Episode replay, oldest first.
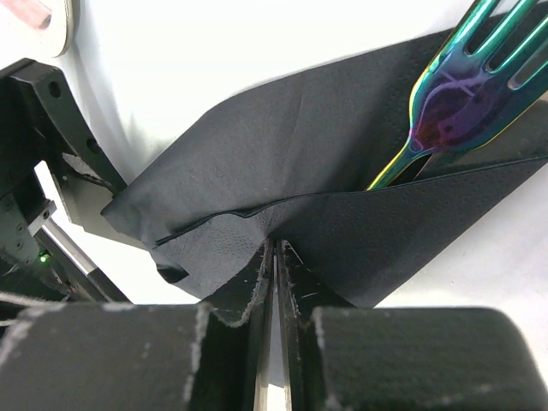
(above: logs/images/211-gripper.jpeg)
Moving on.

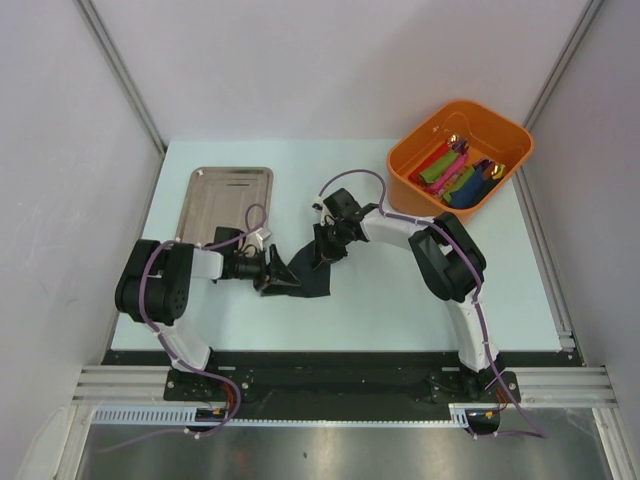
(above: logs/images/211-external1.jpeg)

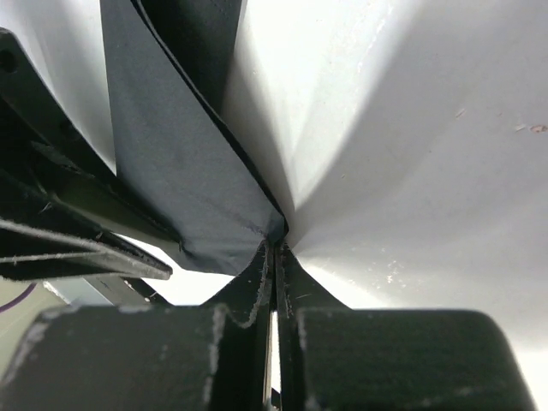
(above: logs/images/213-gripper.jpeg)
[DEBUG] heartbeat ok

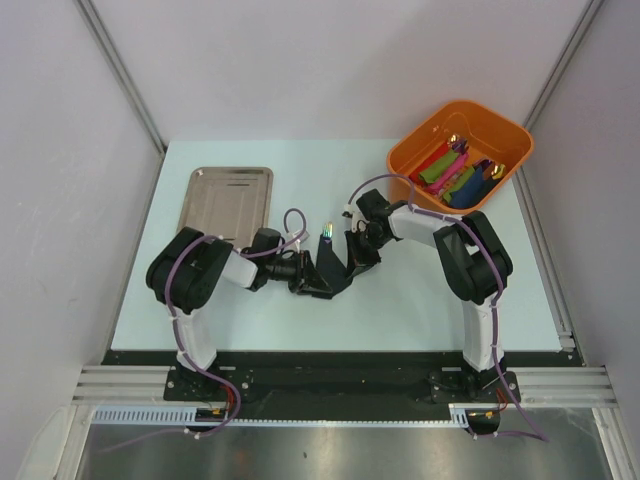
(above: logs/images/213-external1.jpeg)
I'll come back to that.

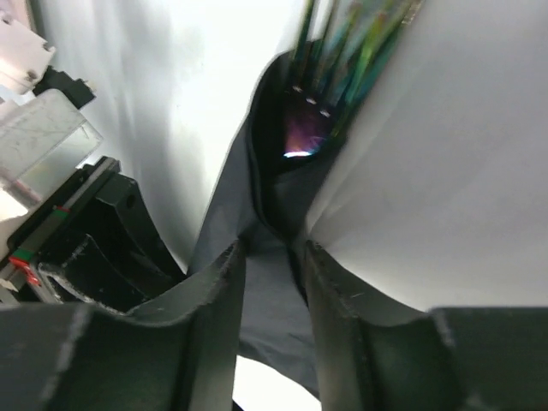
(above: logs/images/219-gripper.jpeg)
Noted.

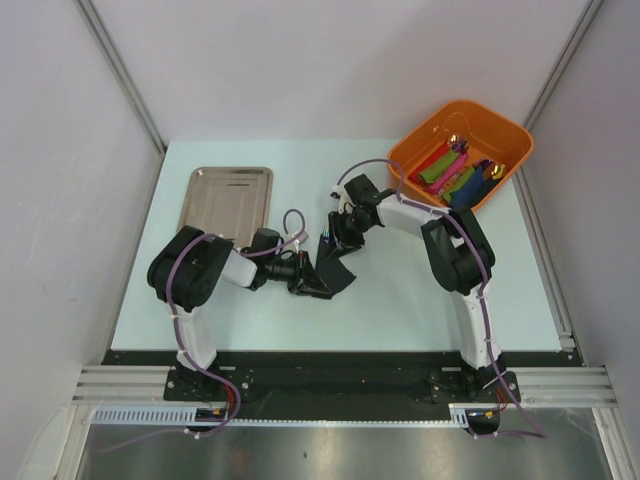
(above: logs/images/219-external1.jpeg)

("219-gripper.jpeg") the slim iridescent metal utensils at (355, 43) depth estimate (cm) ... 9.7
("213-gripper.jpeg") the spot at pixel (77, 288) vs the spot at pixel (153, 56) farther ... spot at pixel (77, 288)
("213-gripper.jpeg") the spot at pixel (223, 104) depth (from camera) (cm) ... 11.9
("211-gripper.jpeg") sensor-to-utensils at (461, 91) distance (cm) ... 8.2
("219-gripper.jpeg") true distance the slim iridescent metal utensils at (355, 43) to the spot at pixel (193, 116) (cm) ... 8.6
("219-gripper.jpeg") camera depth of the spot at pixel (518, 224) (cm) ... 9.6
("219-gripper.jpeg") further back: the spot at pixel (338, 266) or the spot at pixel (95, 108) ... spot at pixel (95, 108)
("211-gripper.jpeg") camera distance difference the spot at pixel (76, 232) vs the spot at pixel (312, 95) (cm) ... 21.9
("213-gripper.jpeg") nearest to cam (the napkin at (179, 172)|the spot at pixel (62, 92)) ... napkin at (179, 172)
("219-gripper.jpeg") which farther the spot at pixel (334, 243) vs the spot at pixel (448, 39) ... spot at pixel (334, 243)
